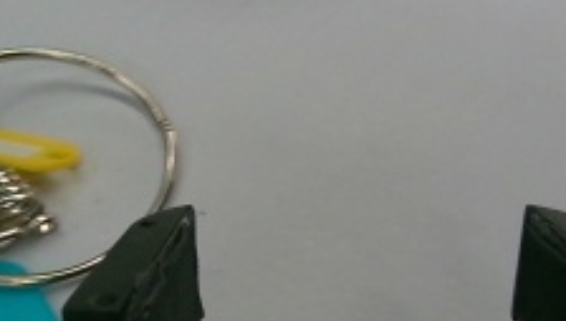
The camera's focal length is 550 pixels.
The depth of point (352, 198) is 17.6 cm.
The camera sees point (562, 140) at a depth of 19.3 cm.
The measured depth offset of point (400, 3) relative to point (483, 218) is 7.4 cm.
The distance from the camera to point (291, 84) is 21.1 cm.
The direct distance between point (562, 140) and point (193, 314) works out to 15.8 cm.
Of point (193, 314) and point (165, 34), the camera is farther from point (165, 34).
